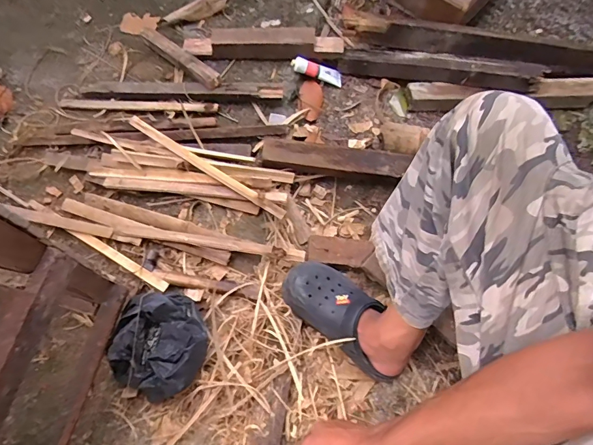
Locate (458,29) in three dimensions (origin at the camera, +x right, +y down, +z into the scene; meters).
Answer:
(0.385, -0.459, 0.951)

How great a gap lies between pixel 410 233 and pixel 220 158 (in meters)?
0.447

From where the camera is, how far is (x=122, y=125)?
0.874 m

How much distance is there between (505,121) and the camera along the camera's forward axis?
1.364 feet

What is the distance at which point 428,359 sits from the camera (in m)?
0.785

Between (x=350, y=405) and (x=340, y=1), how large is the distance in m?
1.045

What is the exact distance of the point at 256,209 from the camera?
82.3 cm

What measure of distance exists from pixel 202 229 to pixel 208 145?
0.651 feet

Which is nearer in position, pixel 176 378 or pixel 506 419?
pixel 506 419

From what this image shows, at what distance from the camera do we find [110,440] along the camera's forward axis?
0.662 meters

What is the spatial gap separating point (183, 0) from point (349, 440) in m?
1.091

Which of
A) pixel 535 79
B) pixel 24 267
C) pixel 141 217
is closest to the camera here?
pixel 24 267

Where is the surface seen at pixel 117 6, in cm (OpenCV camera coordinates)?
(-48.6, -58.3, 102.7)

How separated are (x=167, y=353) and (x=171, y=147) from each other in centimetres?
41.6

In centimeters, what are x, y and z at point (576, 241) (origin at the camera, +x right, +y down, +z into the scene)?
(27.3, 1.9, 39.7)

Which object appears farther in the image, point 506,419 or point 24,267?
point 24,267

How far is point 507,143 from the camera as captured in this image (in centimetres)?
41.6

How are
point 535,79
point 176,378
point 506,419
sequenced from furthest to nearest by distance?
point 535,79 > point 176,378 > point 506,419

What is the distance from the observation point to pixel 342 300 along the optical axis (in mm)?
714

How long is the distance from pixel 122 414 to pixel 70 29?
956 millimetres

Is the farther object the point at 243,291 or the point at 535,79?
the point at 535,79

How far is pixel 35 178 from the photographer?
0.846m

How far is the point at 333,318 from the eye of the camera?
709mm
